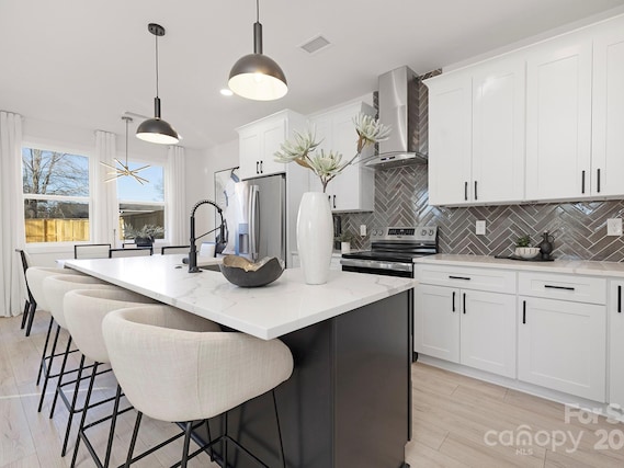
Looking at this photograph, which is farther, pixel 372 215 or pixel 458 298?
pixel 372 215

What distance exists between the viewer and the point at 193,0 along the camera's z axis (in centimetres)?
223

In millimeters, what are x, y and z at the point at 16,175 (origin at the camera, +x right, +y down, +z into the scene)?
(-3936, -778, 4453)

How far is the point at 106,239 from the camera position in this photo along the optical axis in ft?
16.9

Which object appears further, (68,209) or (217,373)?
(68,209)

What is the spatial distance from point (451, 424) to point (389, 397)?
0.76 m

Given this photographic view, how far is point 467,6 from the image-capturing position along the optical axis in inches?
86.4

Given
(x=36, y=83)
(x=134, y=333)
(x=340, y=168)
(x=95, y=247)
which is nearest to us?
(x=134, y=333)

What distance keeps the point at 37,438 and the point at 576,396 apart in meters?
3.22

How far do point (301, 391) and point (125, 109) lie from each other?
442cm

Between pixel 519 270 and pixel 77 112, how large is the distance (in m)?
5.37

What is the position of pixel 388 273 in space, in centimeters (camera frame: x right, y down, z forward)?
(68, 35, 278)

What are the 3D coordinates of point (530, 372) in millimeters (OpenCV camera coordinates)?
(1503, 950, 2117)

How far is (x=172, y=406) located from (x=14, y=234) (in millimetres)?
5008

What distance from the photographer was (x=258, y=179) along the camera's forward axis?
13.4 ft

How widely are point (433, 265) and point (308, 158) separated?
5.18 ft

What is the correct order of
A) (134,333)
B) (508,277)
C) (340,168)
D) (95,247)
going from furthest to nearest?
(95,247) → (508,277) → (340,168) → (134,333)

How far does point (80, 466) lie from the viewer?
162cm

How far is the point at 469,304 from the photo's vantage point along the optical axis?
238 centimetres

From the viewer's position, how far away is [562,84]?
2.17 m

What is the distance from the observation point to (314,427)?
45.6 inches

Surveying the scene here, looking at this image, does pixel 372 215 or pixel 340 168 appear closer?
pixel 340 168

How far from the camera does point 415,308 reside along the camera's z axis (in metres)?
2.68
